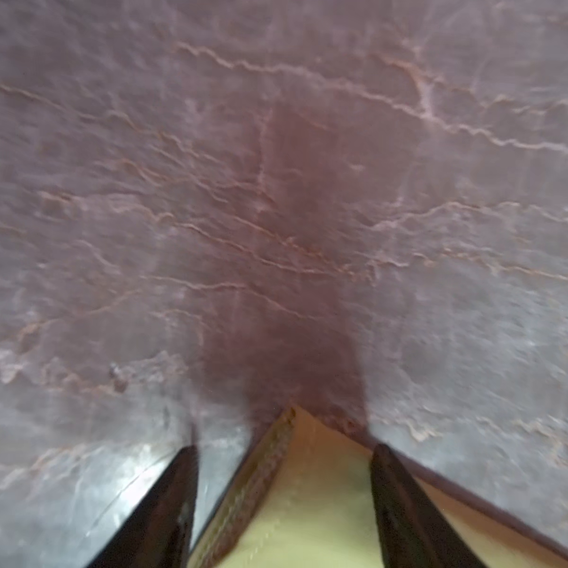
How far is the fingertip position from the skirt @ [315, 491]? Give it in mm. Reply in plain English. The skirt @ [315, 491] sits 13 mm from the gripper's fingertips.
